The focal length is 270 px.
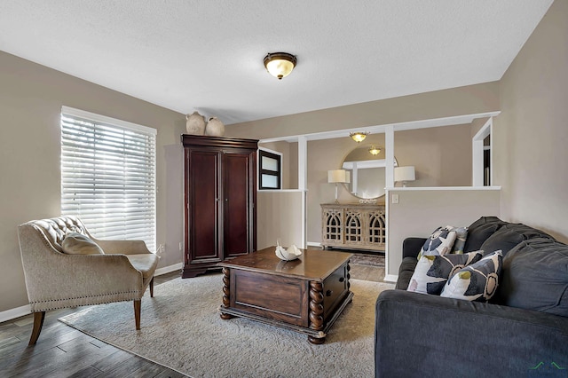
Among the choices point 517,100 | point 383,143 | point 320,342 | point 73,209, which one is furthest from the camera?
point 383,143

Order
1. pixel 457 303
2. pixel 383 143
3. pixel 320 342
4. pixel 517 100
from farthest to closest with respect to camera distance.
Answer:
pixel 383 143, pixel 517 100, pixel 320 342, pixel 457 303

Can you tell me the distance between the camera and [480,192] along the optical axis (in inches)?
123

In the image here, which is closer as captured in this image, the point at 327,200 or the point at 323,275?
the point at 323,275

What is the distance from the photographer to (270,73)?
2664mm

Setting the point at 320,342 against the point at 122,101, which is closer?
the point at 320,342

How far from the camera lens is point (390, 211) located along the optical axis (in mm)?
3570

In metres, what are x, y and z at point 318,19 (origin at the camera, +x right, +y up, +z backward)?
(0.26, 1.26, -2.03)

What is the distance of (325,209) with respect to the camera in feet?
17.9

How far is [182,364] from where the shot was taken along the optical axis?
1.80 meters

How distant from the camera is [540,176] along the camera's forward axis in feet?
6.76

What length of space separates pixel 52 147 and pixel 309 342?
312 centimetres

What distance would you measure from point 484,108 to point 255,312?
334 centimetres

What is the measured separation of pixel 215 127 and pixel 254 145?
627mm

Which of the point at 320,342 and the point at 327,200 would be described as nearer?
the point at 320,342

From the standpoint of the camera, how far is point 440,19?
2029 millimetres

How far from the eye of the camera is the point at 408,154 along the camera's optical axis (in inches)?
207

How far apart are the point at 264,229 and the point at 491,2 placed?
3.89 meters

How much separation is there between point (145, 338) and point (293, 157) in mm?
4837

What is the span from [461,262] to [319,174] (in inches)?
181

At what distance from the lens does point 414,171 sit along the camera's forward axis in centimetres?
511

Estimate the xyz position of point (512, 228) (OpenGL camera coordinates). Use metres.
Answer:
(1.58, -0.27, -1.88)

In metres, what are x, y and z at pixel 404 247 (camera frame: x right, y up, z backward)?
(1.32, -0.64, -2.98)
